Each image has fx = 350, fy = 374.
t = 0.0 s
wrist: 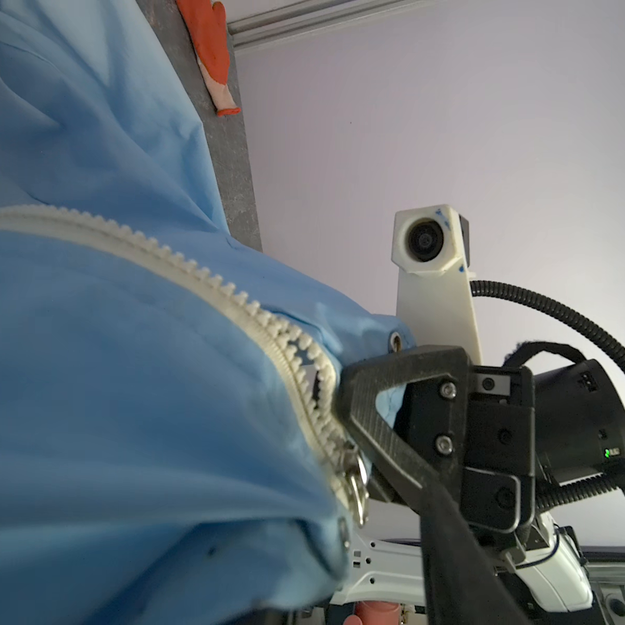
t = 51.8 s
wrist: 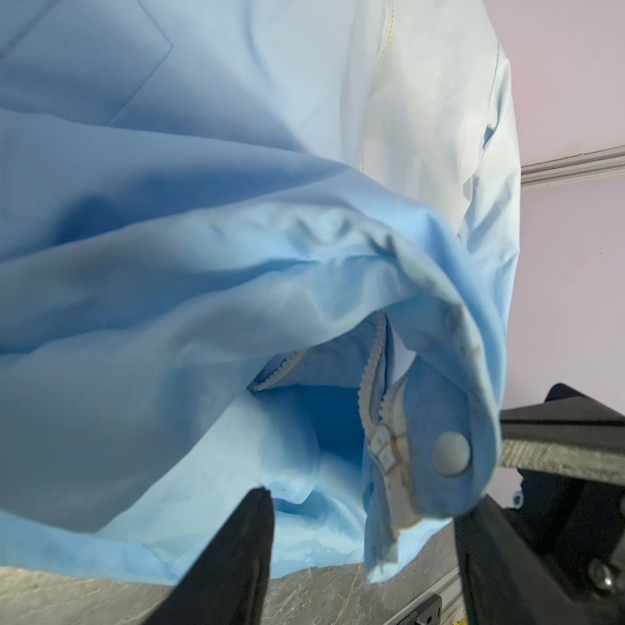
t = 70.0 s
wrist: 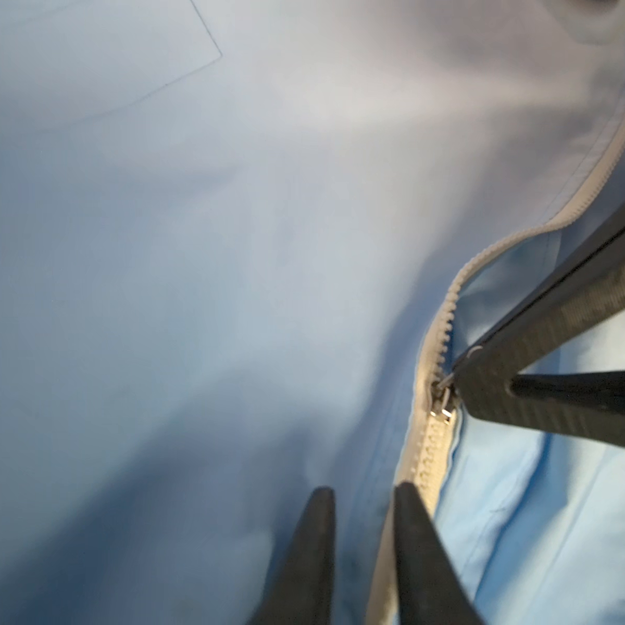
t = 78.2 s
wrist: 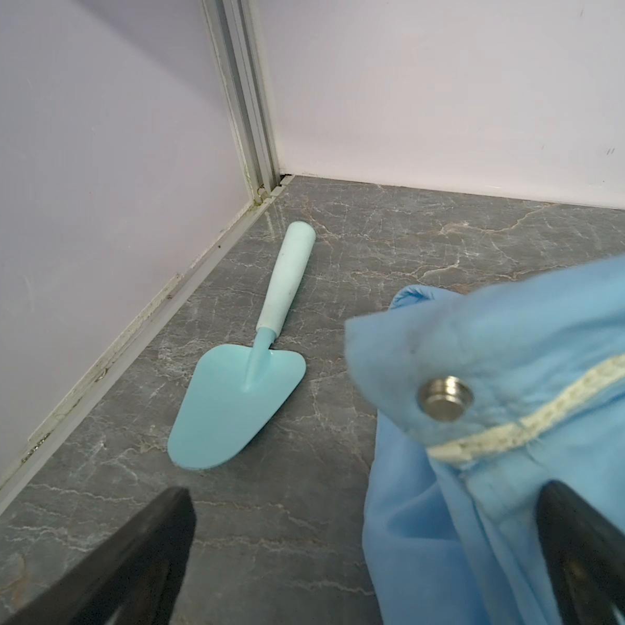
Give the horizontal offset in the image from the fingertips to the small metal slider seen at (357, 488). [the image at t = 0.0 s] 0.001 metres right
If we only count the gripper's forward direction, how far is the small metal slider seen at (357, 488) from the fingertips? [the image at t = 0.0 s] 0.009 metres
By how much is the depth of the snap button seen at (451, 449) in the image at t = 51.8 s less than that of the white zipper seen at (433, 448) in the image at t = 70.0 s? 0.020 metres
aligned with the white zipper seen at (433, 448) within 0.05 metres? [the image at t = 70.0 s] yes
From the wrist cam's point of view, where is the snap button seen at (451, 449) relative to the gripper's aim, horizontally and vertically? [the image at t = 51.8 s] 0.024 metres right and 0.020 metres up
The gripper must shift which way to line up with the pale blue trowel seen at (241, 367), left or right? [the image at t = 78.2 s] left
